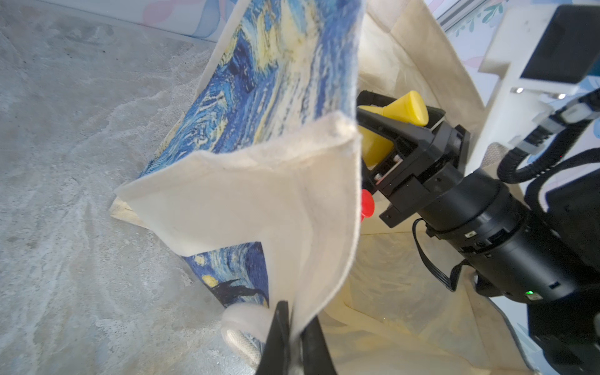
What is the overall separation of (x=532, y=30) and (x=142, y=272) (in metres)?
0.363

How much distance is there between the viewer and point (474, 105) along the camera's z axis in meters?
0.191

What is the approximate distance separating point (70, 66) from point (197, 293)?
0.291 meters

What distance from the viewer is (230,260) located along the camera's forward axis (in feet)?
0.522

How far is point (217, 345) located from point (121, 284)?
0.422 feet

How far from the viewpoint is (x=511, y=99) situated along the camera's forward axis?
0.124 metres

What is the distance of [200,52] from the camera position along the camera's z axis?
0.339 m

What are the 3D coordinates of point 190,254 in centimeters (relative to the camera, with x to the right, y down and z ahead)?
(-9.8, 5.5, 19.5)

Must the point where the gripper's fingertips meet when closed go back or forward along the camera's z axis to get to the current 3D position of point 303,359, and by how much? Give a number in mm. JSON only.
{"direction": "back", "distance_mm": 31}

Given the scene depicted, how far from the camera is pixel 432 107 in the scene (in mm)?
193

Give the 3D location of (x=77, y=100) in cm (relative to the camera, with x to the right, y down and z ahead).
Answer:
(-24.8, -9.7, 23.9)

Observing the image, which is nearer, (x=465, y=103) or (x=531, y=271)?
(x=531, y=271)

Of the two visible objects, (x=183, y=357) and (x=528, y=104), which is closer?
(x=528, y=104)

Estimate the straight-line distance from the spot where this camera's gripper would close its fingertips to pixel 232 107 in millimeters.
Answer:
124

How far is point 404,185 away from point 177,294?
26.9 centimetres

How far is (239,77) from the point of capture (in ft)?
0.464

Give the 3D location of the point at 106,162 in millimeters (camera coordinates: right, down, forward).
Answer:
(-217, -31, 240)

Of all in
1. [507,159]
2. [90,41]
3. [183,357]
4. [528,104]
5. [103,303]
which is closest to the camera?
[528,104]

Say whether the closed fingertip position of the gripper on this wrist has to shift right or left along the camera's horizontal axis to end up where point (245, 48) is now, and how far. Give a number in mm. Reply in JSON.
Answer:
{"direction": "left", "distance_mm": 32}

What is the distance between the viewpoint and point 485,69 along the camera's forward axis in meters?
0.130

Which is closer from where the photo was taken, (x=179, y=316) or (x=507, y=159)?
(x=507, y=159)

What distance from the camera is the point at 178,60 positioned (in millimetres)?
316

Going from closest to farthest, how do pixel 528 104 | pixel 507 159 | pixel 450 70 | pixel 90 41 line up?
1. pixel 528 104
2. pixel 507 159
3. pixel 450 70
4. pixel 90 41

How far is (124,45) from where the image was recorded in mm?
279

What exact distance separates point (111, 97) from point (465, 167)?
373mm

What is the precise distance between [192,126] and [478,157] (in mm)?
223

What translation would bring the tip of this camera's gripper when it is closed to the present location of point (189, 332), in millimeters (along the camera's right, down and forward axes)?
(-125, 106, 152)
